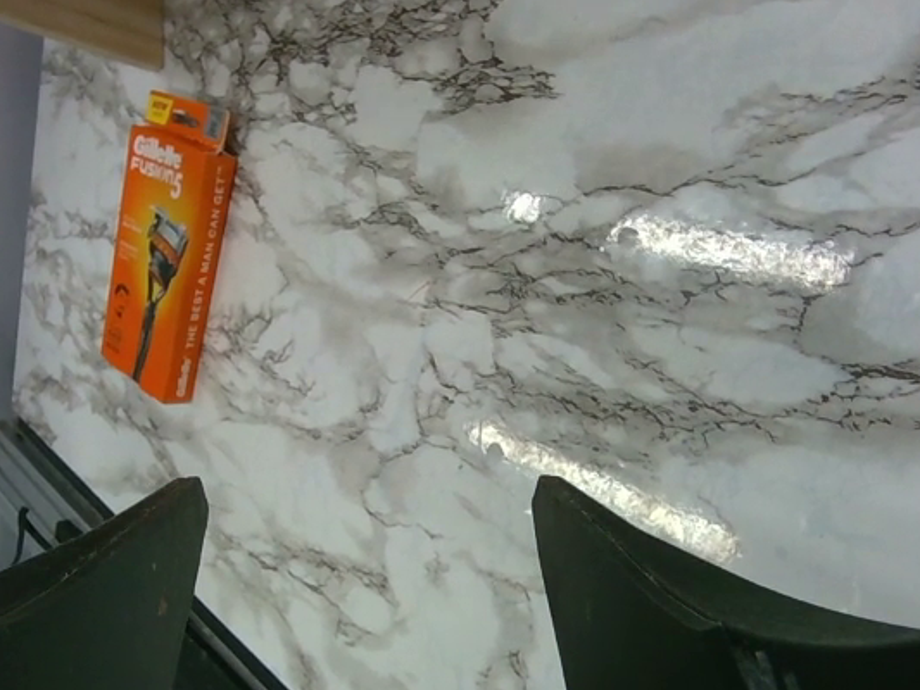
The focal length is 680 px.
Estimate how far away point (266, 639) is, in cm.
45.5
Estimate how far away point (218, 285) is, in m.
0.465
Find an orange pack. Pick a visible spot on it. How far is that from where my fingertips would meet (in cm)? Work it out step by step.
Where the fingertips would meet: pixel (366, 493), depth: about 14.9 cm
Orange pack: pixel (176, 192), depth: about 45.2 cm
Ahead = object depth - fingertip depth = 45.2 - 14.9 = 30.3 cm
Right of the fingertips: about -14.0 cm
Down from the fingertips: about -16.1 cm
Distance = sqrt(ahead^2 + right^2 + down^2) = sqrt(30.3^2 + (-14.0)^2 + (-16.1)^2) = 37.1 cm
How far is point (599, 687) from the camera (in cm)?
10.3
